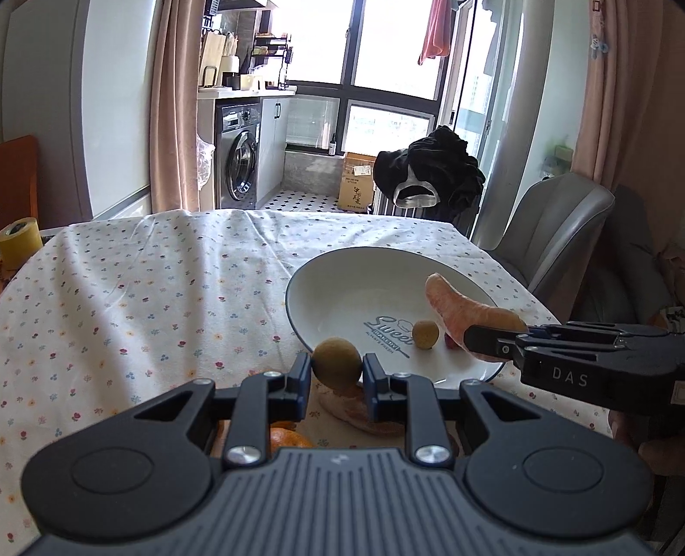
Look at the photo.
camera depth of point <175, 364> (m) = 0.23
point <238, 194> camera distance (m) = 1.86
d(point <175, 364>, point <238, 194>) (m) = 1.80
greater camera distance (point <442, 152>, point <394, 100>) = point <394, 100>
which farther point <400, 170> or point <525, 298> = point <400, 170>
